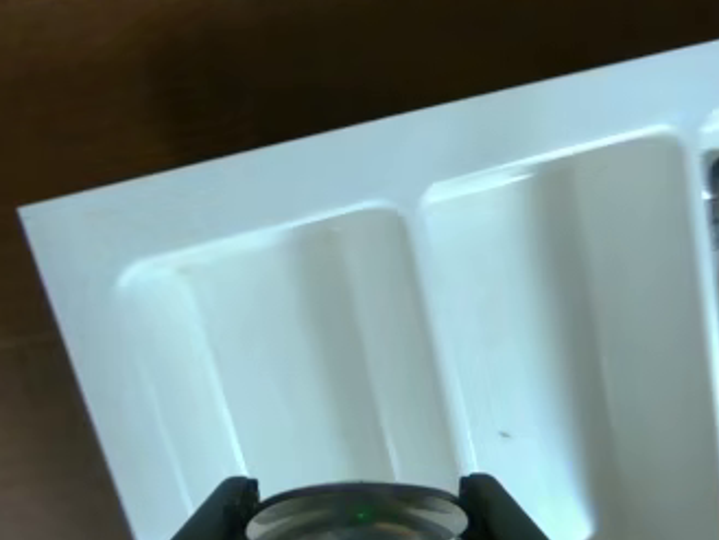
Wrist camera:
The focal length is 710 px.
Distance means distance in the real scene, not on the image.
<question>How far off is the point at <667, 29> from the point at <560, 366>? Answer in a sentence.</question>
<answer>The estimated distance from the point at <667, 29> to the point at <560, 366> is 4.8 inches.</answer>
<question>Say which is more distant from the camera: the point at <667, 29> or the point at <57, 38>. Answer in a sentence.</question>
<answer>Measured from the camera, the farther of the point at <667, 29> and the point at <57, 38> is the point at <667, 29>.</answer>
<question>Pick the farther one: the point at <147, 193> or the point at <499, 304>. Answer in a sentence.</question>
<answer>From the camera's viewpoint, the farther of the point at <147, 193> and the point at <499, 304> is the point at <499, 304>.</answer>
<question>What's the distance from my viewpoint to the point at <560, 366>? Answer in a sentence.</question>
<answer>The camera sees the point at <560, 366> at a depth of 10.0 inches.</answer>
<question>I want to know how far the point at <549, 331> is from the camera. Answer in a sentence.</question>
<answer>Along the camera's viewing axis, the point at <549, 331> is 9.9 inches out.</answer>
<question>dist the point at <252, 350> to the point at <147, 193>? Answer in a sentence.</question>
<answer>A string stretched from the point at <252, 350> to the point at <147, 193> would measure 3.0 inches.</answer>
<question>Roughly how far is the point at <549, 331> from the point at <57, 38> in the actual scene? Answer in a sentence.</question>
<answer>Measured in 3D, the distance from the point at <549, 331> to the point at <57, 38> is 7.3 inches.</answer>
